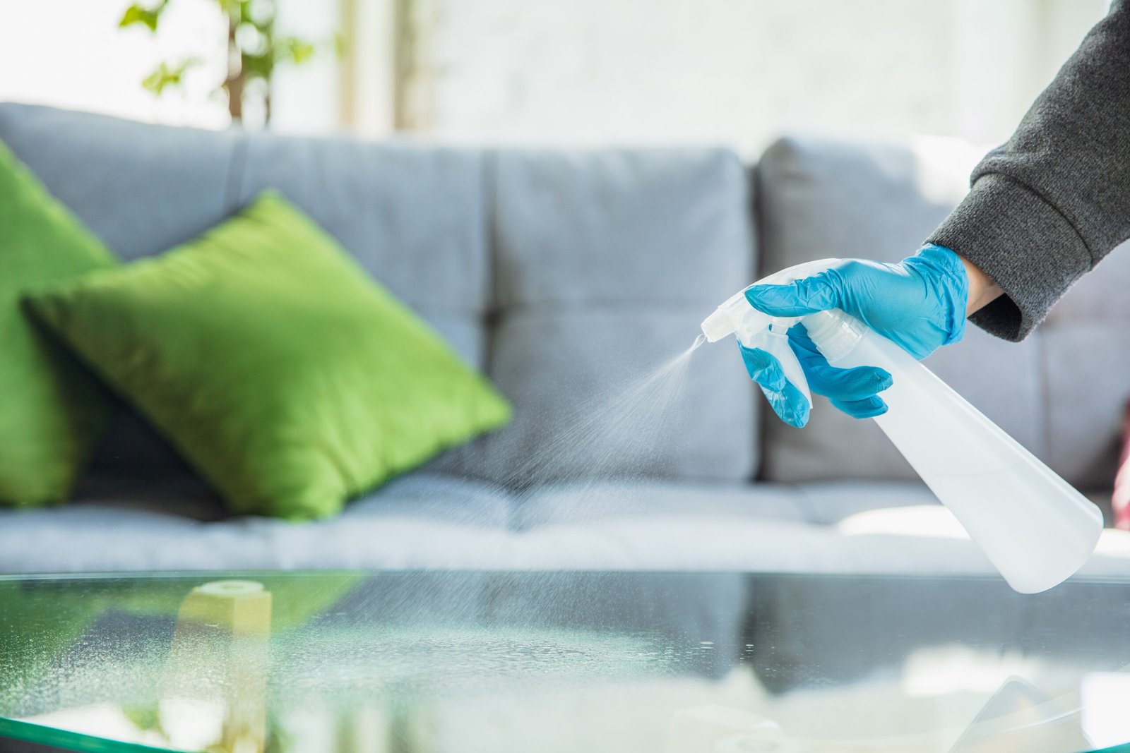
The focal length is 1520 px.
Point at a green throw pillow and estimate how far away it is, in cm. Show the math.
Location: (272, 363)
Opposite edges: (42, 291), (496, 427)
Apparent size = √((496 - 42)² + (427 - 291)²) = 474 px
True size ≈ 47.6 cm
Distance = focal length × true size / apparent size = 1520 × 47.6 / 474 = 152.6 cm
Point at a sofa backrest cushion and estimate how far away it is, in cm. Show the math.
Location: (619, 314)
Opposite edges: (614, 474), (621, 152)
Apparent size = √((621 - 614)² + (474 - 152)²) = 322 px
True size ≈ 36.3 cm
Distance = focal length × true size / apparent size = 1520 × 36.3 / 322 = 171.4 cm
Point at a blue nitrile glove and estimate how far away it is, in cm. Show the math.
Location: (873, 301)
Opposite edges: (756, 380), (964, 272)
Apparent size = √((964 - 756)² + (380 - 272)²) = 234 px
True size ≈ 15.3 cm
Distance = focal length × true size / apparent size = 1520 × 15.3 / 234 = 99.4 cm
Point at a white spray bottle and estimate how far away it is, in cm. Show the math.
Location: (943, 442)
Opposite edges: (756, 282), (1085, 560)
Apparent size = √((1085 - 756)² + (560 - 282)²) = 431 px
True size ≈ 26.7 cm
Distance = focal length × true size / apparent size = 1520 × 26.7 / 431 = 94.2 cm
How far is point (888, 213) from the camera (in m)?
1.706
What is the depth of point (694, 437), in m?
1.669
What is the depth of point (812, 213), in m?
1.726
